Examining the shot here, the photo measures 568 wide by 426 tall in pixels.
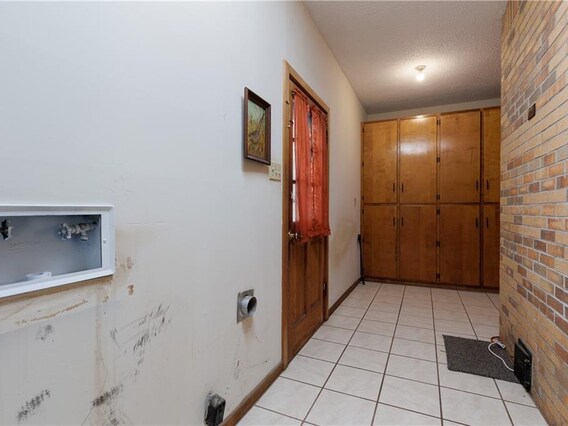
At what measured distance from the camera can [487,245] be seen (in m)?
3.97

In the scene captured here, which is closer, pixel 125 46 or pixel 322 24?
pixel 125 46

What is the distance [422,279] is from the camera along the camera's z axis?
4.29 meters

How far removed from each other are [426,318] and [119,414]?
2920mm

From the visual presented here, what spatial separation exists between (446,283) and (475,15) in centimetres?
319

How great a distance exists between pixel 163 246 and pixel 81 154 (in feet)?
1.36

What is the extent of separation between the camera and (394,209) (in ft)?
14.5

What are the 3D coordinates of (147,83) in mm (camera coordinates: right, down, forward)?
(-471, -446, 1015)

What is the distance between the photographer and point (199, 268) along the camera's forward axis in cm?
128

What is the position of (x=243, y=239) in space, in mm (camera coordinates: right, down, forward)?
(-221, 144, 1605)

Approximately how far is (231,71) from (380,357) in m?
2.18

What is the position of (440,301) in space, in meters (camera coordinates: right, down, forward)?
(1.90, 1.07, 3.62)

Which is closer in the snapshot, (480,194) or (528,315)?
(528,315)

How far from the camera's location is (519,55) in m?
2.06

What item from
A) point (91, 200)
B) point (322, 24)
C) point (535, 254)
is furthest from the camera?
point (322, 24)

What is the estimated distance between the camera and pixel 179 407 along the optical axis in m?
1.17

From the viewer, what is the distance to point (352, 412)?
164 cm

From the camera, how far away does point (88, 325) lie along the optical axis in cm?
85

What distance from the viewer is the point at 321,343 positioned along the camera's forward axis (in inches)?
97.8

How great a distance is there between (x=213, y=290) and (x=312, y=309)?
1.51 metres

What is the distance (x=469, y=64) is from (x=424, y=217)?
1.97m

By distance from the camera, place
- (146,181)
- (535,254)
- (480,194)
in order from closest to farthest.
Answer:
(146,181) → (535,254) → (480,194)
